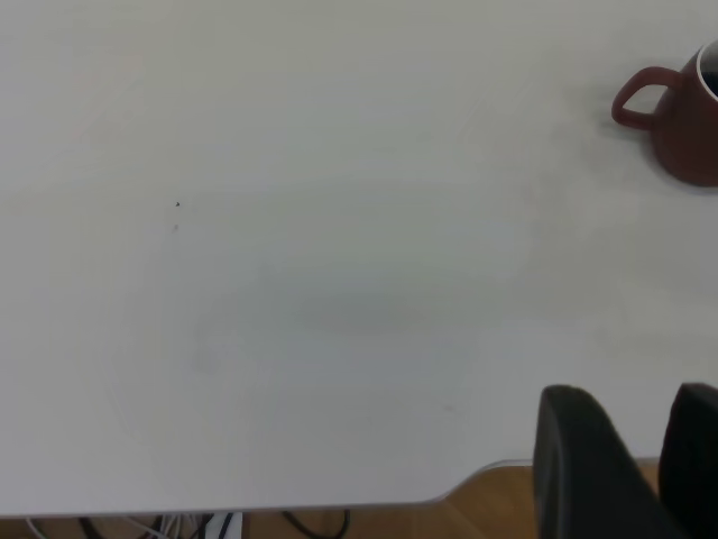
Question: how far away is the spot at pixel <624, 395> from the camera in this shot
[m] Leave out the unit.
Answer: 0.472

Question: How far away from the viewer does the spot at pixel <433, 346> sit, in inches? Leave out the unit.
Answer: 19.1

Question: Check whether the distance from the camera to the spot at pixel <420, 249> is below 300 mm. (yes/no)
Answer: No

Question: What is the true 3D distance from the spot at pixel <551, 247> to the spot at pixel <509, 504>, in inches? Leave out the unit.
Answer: 10.2

